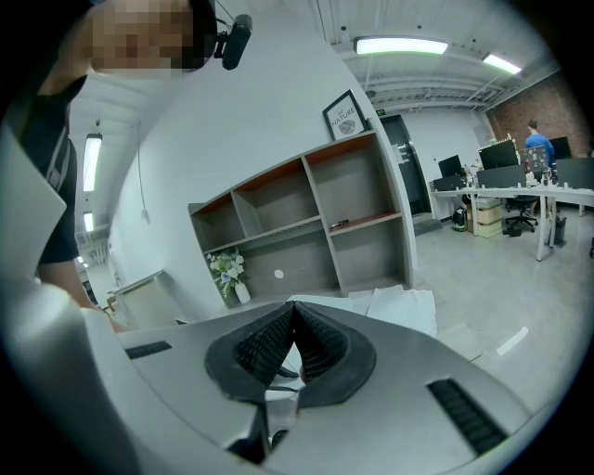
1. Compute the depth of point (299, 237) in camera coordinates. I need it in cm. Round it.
62 cm
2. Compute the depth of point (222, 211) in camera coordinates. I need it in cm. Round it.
70 cm
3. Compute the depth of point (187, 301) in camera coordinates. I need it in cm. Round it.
104 cm
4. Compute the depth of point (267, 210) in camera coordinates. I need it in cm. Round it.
64 cm
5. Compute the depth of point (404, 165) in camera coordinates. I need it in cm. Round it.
245 cm
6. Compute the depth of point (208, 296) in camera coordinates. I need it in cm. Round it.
91 cm
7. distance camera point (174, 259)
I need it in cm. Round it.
95 cm
